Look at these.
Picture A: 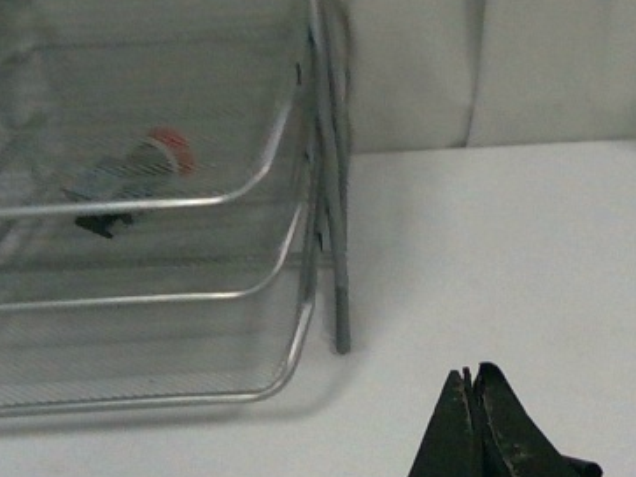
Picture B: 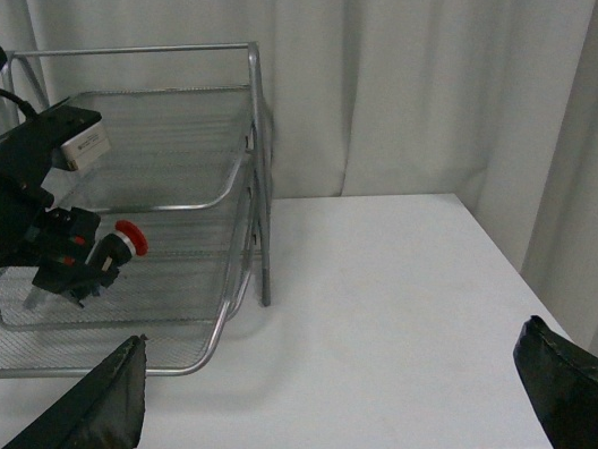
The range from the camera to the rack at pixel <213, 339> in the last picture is 29.9 centimeters.
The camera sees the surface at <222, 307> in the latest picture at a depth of 31.6 centimeters.
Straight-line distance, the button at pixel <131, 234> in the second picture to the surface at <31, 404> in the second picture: 18.6 centimeters.
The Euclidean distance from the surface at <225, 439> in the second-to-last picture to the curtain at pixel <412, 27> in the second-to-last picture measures 38.3 centimeters.
